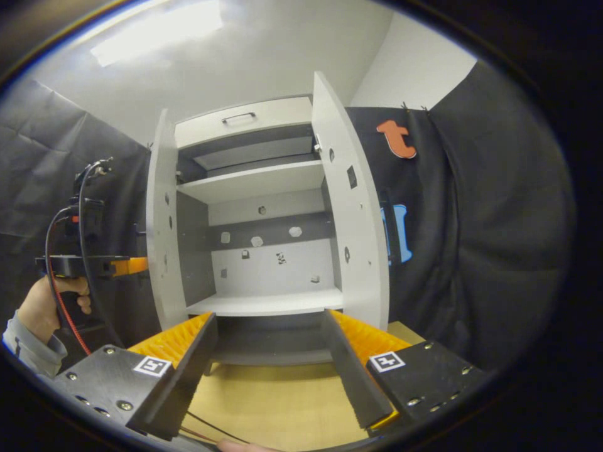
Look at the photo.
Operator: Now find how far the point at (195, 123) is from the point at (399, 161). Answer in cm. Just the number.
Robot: 97.7
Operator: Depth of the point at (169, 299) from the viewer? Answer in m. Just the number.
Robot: 0.363
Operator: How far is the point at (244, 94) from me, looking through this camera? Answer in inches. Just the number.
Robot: 71.8
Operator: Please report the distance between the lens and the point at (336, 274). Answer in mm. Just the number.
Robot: 760
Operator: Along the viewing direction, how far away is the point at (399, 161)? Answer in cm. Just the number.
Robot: 94.5
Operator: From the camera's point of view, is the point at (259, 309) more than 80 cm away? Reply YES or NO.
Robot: NO
